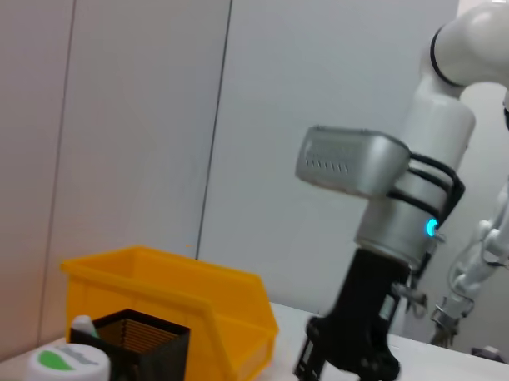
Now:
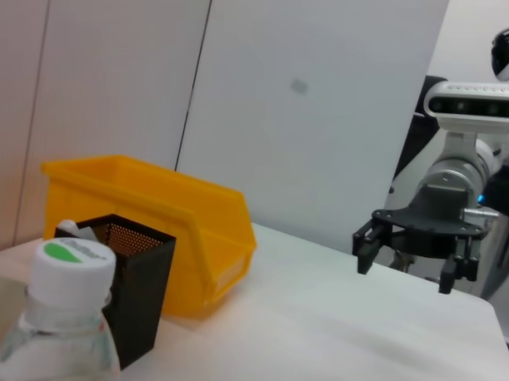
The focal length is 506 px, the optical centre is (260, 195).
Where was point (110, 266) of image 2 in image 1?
[103, 371]
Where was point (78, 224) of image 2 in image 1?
[95, 321]
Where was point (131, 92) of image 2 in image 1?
[148, 185]
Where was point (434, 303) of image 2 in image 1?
[475, 379]
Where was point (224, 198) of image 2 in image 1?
[242, 282]
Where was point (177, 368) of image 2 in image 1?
out of view
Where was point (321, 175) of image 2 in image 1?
[343, 250]
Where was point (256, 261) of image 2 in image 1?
[282, 346]
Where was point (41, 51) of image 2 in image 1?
[59, 155]
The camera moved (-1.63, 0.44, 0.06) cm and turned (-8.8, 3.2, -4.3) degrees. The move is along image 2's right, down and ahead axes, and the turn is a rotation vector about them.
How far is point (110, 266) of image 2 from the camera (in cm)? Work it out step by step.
Match in image 1: (103, 371)
Lens distortion: small
Without the rotation = (103, 371) rotated by (8.8, -3.2, 4.3) degrees = (68, 277)
Shift in x = 68 − 110 = -42 px
Pixels from centre = 68 − 260 = -192 px
Depth = (focal length × move right − pixels from centre × move ahead) ÷ shift = (506 × (-1.63) − (-192) × 0.06) ÷ (-42) = (-824.78 − (-11.52)) ÷ (-42) = -813.26 ÷ (-42) = 19.4 cm
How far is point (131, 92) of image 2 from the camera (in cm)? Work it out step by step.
Match in image 1: (148, 185)
Lens distortion: small
Without the rotation = (148, 185) rotated by (8.8, -3.2, 4.3) degrees = (120, 96)
Shift in x = 120 − 131 = -11 px
Pixels from centre = 120 − 260 = -140 px
Depth = (focal length × move right − pixels from centre × move ahead) ÷ shift = (506 × (-1.63) − (-140) × 0.06) ÷ (-11) = (-824.78 − (-8.4)) ÷ (-11) = -816.38 ÷ (-11) = 74.2 cm
